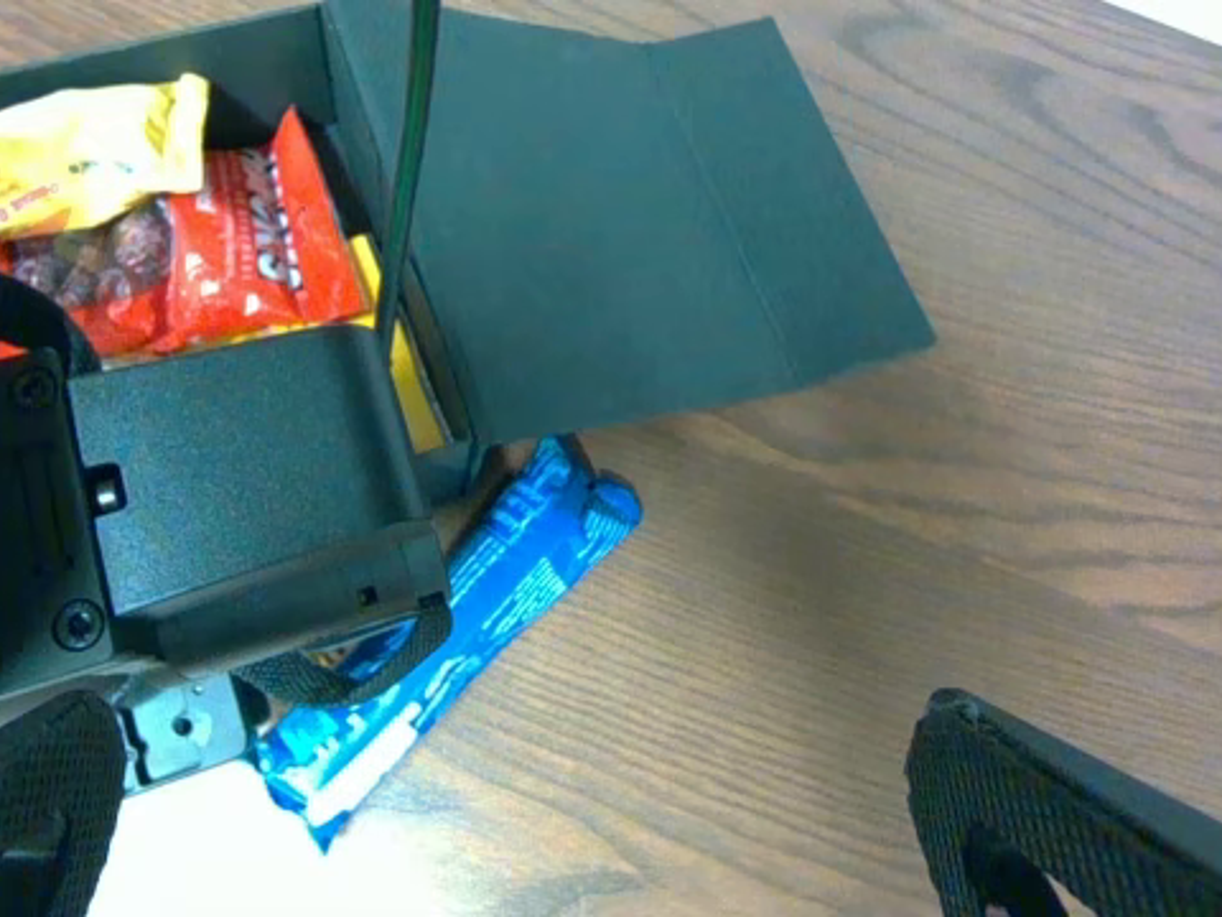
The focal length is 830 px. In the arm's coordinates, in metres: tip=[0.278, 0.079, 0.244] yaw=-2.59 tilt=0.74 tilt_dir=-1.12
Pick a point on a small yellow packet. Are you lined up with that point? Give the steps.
Small yellow packet: at (49, 166)
Going straight down, the gripper lands at: (451, 725)
Error right in the image ≈ -0.160 m
Error up in the image ≈ 0.204 m
Image right, in the arm's axes = (cos(yaw), sin(yaw)) = (cos(-2.59), sin(-2.59)) = (-0.852, -0.524)
Image up, in the arm's axes = (-sin(yaw), cos(yaw)) = (0.524, -0.852)
Move = error right × image right + error up × image up = -0.160 × (-0.852, -0.524) + 0.204 × (0.524, -0.852) = (0.243, -0.090) m
New position = tip + move = (0.278, 0.079) + (0.243, -0.090) = (0.521, -0.011) m
Length of the move = √(0.243² + (-0.090)²) = 0.259 m
Lined up (within 0.02 m)? 0.259 ≥ 0.02, so no
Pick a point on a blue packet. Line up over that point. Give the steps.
Blue packet: at (566, 513)
Going straight down, the gripper lands at: (451, 725)
Error right in the image ≈ 0.042 m
Error up in the image ≈ 0.080 m
Image right, in the arm's axes = (cos(yaw), sin(yaw)) = (cos(-2.59), sin(-2.59)) = (-0.852, -0.524)
Image up, in the arm's axes = (-sin(yaw), cos(yaw)) = (0.524, -0.852)
Move = error right × image right + error up × image up = 0.042 × (-0.852, -0.524) + 0.080 × (0.524, -0.852) = (0.006, -0.090) m
New position = tip + move = (0.278, 0.079) + (0.006, -0.090) = (0.284, -0.011) m
Length of the move = √(0.006² + (-0.090)²) = 0.090 m
Lined up already (within 0.02 m)? 0.090 ≥ 0.02, so no
